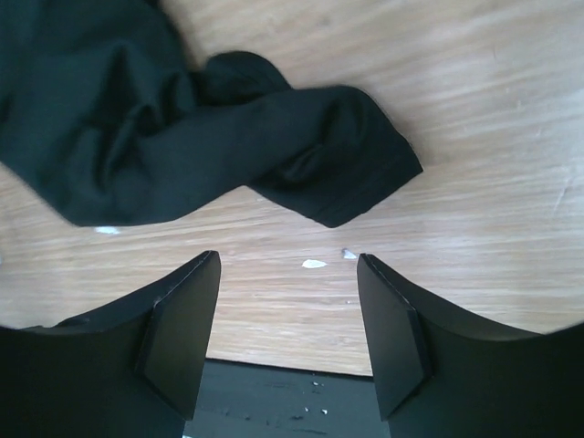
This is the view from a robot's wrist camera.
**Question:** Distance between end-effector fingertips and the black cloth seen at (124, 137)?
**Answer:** About 18.4 cm straight-line.

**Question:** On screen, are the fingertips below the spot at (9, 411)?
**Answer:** No.

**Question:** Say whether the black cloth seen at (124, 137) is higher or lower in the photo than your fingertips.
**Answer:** In the photo, the black cloth seen at (124, 137) appears higher than the fingertips.

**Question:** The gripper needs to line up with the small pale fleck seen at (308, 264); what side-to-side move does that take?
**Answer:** 1.4 cm right.

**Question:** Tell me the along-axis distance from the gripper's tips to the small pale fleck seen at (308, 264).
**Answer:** The small pale fleck seen at (308, 264): 6.1 cm.

